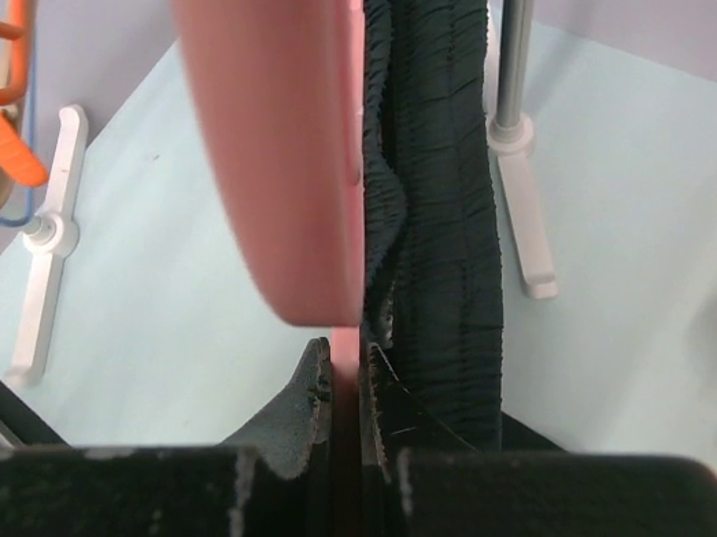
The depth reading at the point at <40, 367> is 23.7in.
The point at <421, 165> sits 6.1in from the camera.
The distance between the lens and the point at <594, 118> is 23.2in.
